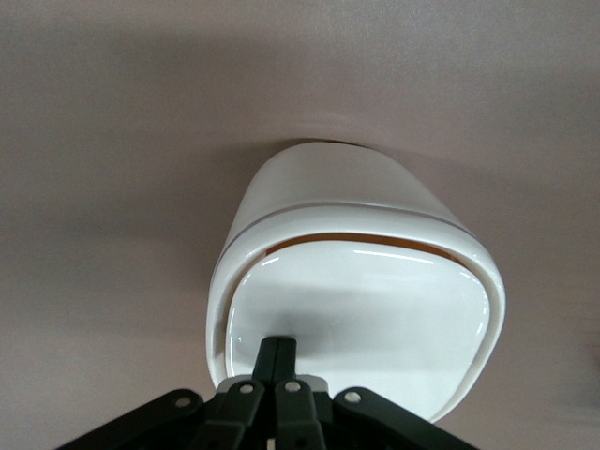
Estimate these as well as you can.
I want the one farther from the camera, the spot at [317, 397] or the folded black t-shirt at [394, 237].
I can't tell, because I don't see any folded black t-shirt.

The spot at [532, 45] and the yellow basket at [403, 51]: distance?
I'd need a view that shows the yellow basket, and this one doesn't.

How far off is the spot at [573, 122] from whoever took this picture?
0.250 m.

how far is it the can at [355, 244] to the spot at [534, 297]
0.271 m.

